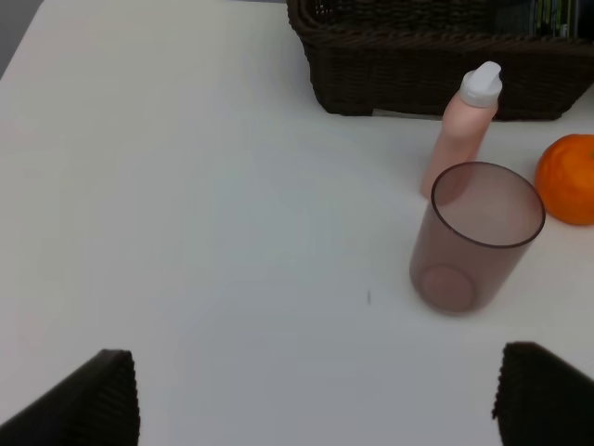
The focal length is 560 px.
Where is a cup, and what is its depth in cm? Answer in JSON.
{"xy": [485, 213], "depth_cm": 37.8}
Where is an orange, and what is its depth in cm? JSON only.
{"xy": [563, 180], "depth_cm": 43.6}
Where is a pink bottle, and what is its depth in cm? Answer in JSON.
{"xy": [471, 111], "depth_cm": 40.3}
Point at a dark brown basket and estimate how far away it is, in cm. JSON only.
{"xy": [401, 56], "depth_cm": 45.6}
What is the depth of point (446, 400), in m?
0.375
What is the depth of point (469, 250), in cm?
33.5
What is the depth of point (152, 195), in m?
0.461
